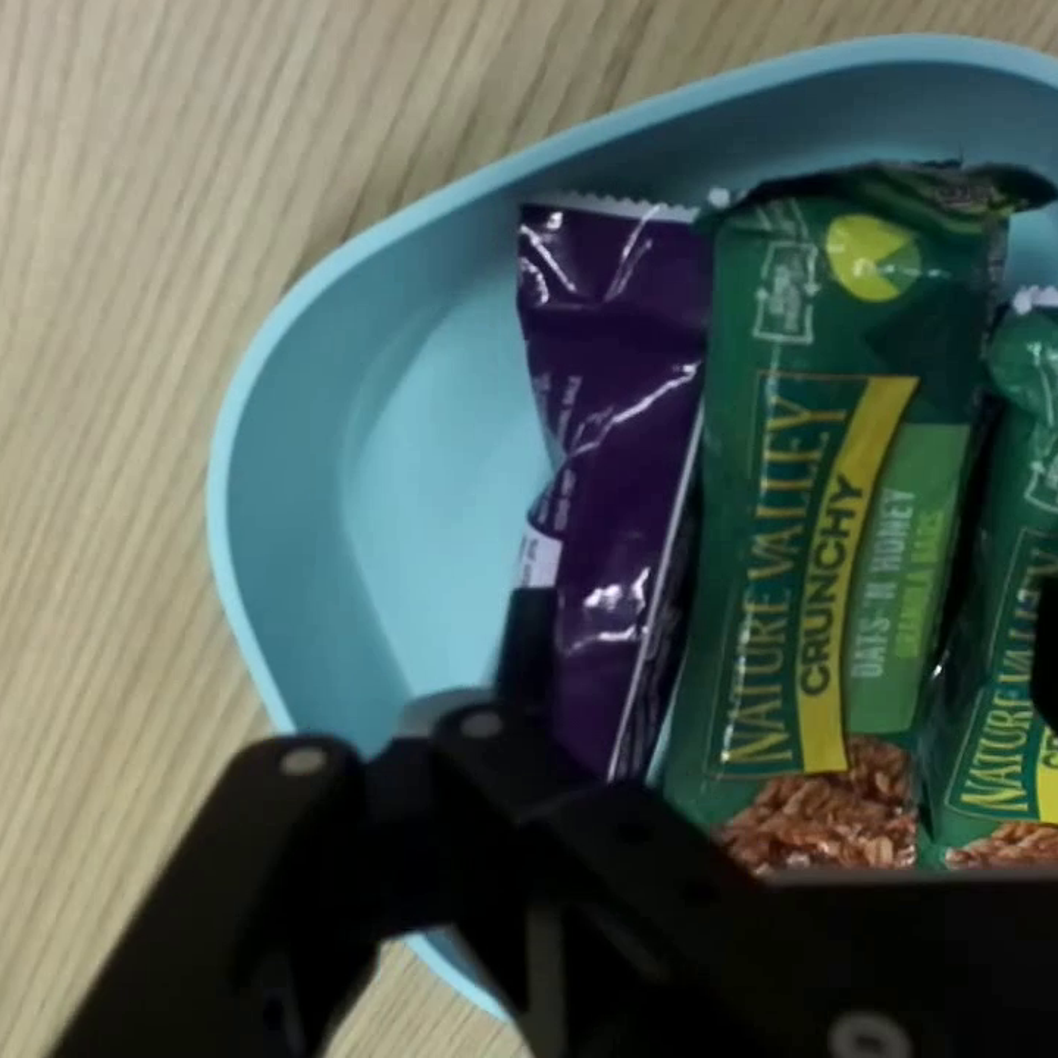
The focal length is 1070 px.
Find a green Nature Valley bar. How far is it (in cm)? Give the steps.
Position in the image: (811, 557)
Endpoints: (830, 771), (882, 164)
Span in the image = sqrt((882 - 830)**2 + (771 - 164)**2) = 609 px
Actual span ~ 9.9 cm
Depth = focal length * actual span / span in the image = 1070 * 9.9 / 609 = 17.4 cm
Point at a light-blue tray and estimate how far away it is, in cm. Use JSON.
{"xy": [388, 441], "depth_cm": 21.4}
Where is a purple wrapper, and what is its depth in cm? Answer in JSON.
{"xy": [613, 441], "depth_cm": 17.5}
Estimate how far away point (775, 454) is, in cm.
15.7
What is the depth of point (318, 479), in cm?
21.1
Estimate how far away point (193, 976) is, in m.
0.082
